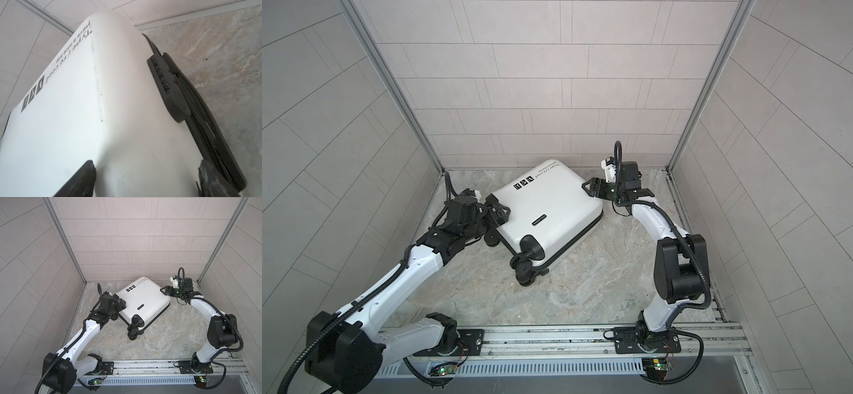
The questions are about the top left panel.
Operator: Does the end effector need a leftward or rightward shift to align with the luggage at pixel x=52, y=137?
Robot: left
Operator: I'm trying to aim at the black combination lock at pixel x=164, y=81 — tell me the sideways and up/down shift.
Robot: right by 2.0 centimetres, up by 3.3 centimetres
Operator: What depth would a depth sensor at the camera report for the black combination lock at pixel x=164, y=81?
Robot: 12.7 centimetres
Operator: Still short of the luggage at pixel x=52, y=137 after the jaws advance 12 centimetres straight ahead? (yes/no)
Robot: no
